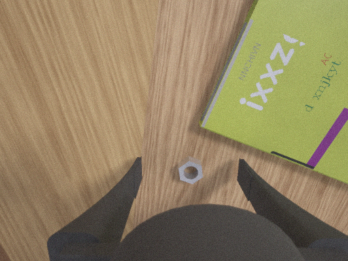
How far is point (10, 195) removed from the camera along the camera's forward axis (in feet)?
0.569

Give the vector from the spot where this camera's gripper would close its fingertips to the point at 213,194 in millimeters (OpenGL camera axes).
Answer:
(19, -22, -15)

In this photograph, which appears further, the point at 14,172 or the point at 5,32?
the point at 14,172

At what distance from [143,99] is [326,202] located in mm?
159

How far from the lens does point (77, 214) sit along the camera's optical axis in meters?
0.178

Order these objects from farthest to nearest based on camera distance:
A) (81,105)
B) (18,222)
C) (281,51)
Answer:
(18,222) > (81,105) > (281,51)

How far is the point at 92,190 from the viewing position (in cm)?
17.0

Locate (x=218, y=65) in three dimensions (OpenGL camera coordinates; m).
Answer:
(0.028, 0.041, -0.136)

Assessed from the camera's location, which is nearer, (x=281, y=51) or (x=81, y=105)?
(x=281, y=51)

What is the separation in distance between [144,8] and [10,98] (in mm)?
108

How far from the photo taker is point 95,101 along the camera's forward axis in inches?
5.77

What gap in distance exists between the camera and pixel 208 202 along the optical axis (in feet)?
0.558

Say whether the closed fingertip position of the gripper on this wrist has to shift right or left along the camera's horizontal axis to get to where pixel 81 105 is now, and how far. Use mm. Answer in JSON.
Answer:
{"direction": "left", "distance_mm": 74}

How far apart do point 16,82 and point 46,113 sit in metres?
0.026

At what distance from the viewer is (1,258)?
120.7 cm

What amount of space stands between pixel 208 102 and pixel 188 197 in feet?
0.249

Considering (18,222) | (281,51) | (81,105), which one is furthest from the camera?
(18,222)

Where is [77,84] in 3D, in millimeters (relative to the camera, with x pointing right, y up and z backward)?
(-63, 31, -143)

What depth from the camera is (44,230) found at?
0.184m

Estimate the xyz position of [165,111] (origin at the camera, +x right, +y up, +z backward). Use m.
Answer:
(-0.006, 0.013, -0.147)

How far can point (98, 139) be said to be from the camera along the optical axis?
0.156 metres

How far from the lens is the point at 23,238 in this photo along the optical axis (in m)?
0.188

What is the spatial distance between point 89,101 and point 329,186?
18.5 centimetres

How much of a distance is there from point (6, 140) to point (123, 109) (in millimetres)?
91

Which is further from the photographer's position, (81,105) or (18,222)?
(18,222)

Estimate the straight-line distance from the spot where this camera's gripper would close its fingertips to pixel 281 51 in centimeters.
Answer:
9.2

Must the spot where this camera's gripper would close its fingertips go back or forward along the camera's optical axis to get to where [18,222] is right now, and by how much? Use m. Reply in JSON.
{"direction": "forward", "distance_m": 0.029}
